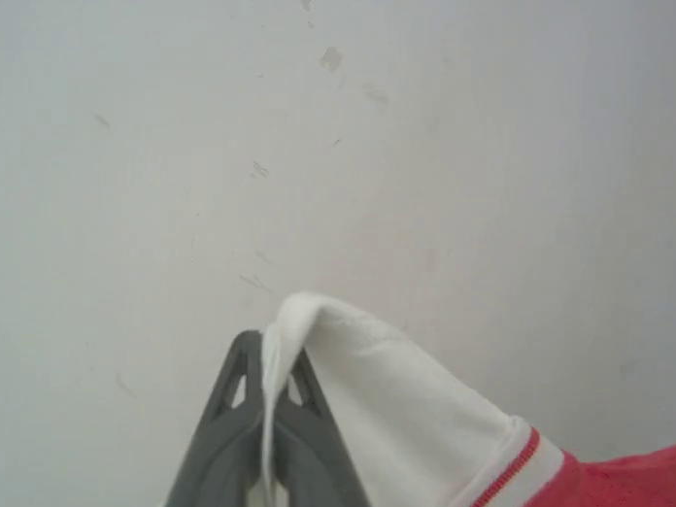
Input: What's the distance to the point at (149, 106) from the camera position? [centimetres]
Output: approx. 36.7 centimetres
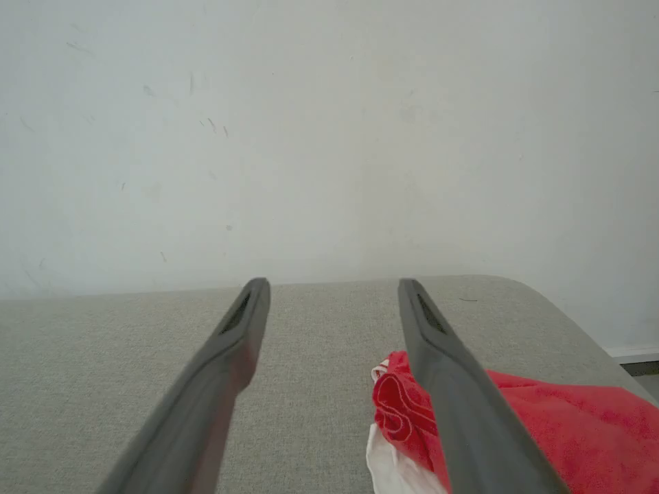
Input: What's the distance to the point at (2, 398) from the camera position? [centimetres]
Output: approx. 29.7 centimetres
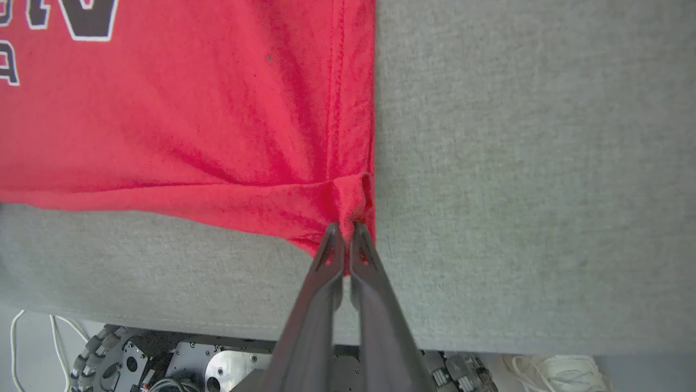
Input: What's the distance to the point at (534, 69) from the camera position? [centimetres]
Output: approx. 10.0 centimetres
